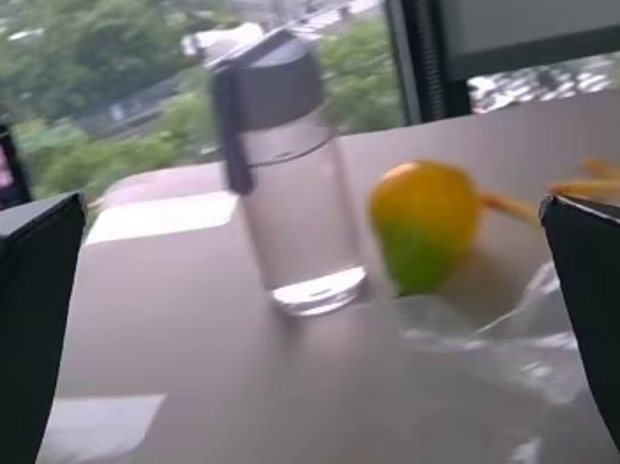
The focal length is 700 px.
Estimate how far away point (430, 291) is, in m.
0.395
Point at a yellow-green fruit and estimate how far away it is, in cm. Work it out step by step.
Position in the image: (424, 209)
Edge pixels: (410, 163), (447, 275)
Apparent size = sqrt((447 - 410)^2 + (275 - 163)^2) = 118 px
Real size: about 7.3 cm
Depth = focal length * real size / apparent size = 700 * 7.3 / 118 = 43.3 cm
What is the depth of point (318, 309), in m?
0.399
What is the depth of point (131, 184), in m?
0.718
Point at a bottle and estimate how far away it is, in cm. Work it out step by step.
Position in the image: (279, 149)
Edge pixels: (230, 188), (341, 161)
Apparent size = sqrt((341 - 230)^2 + (188 - 161)^2) = 114 px
Real size: about 6.8 cm
Depth = focal length * real size / apparent size = 700 * 6.8 / 114 = 41.8 cm
